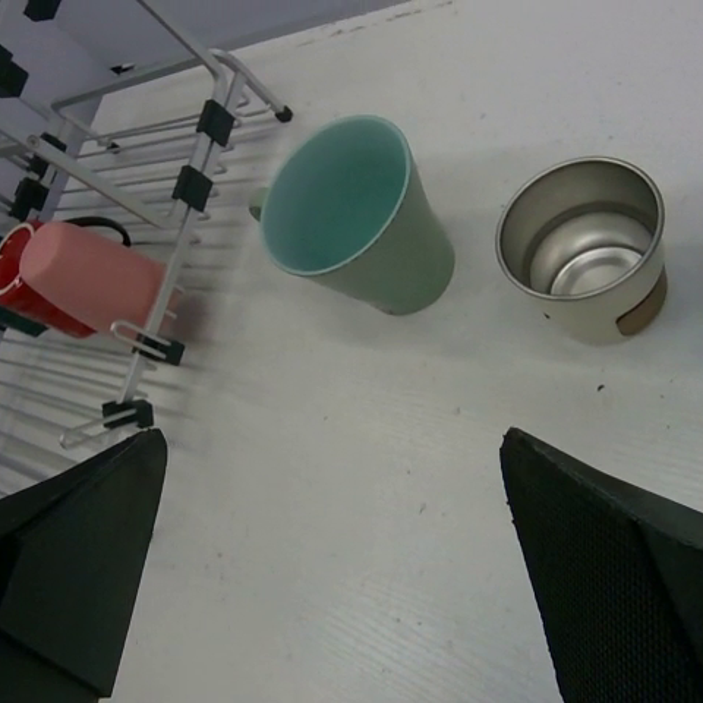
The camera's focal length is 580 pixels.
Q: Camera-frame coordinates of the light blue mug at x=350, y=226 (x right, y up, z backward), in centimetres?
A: [1.1, 9.7, -41.5]
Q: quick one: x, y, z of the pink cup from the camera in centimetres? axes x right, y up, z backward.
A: [-18.1, 6.1, -44.2]
